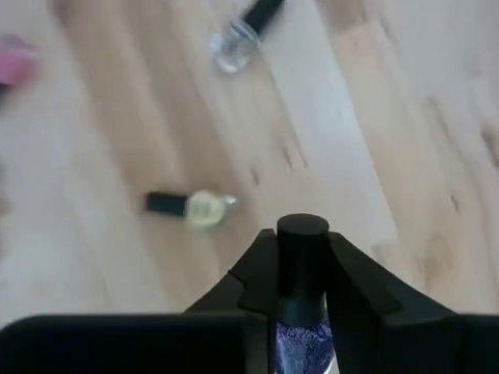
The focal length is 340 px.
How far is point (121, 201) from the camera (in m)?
0.252
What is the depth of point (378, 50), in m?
0.240
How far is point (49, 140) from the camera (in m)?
0.250
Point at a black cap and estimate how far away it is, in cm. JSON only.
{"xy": [303, 230], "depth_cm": 9.3}
